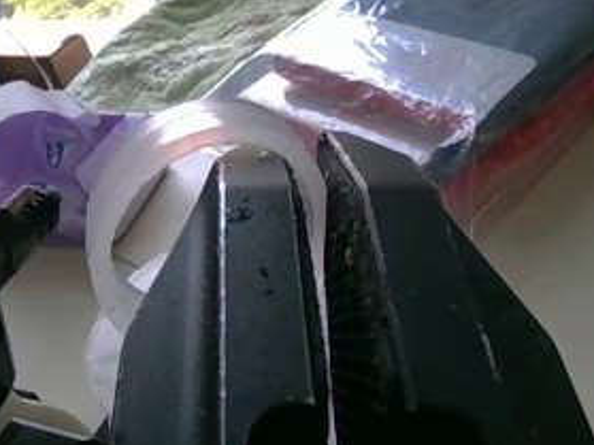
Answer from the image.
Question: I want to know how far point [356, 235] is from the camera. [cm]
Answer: 7.9 cm

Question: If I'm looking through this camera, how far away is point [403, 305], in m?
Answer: 0.069 m

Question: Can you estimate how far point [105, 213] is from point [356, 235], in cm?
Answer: 6.8 cm

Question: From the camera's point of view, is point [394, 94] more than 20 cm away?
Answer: yes

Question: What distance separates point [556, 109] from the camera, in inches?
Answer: 19.1 in

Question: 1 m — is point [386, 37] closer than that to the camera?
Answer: yes

